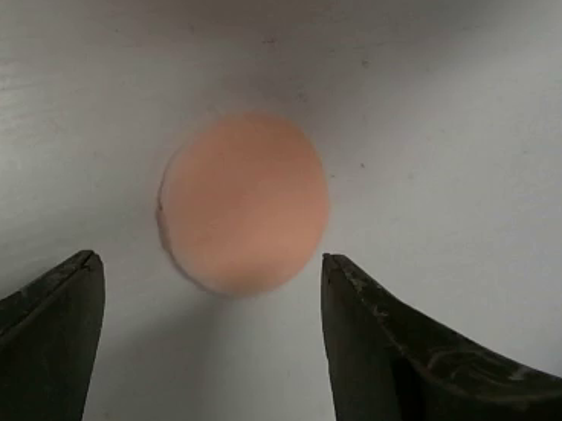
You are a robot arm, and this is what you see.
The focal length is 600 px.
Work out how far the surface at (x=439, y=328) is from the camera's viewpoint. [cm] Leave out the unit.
9.9
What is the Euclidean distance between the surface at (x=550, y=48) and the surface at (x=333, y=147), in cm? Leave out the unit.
12.8
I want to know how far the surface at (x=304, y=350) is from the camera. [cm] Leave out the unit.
21.7
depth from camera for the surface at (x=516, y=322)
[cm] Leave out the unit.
27.4
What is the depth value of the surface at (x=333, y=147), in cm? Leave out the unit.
21.9
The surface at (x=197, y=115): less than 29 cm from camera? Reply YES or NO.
YES
